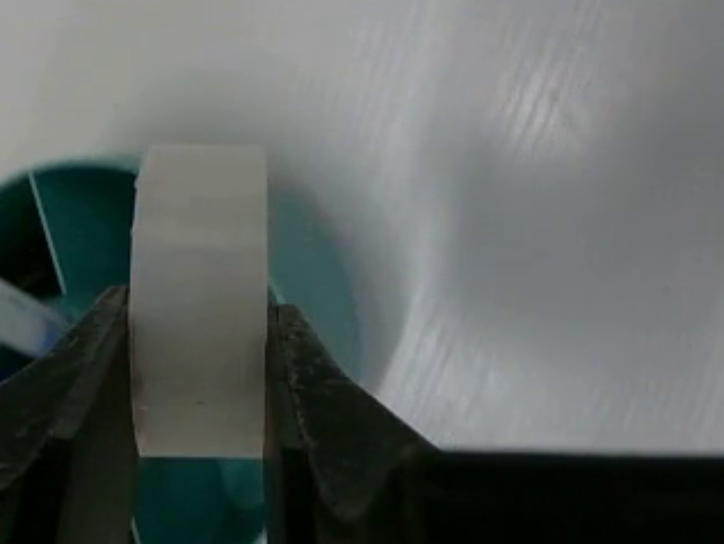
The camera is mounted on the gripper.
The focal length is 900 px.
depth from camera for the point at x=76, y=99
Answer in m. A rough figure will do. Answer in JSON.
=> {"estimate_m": 0.38}
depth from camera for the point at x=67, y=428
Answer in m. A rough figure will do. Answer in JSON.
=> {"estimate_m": 0.09}
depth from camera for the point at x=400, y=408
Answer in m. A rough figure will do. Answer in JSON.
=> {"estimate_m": 0.36}
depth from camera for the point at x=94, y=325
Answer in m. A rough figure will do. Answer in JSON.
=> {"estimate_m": 0.12}
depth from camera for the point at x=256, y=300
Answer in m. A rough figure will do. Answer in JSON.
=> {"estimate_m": 0.14}
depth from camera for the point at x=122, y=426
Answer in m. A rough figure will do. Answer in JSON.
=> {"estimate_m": 0.12}
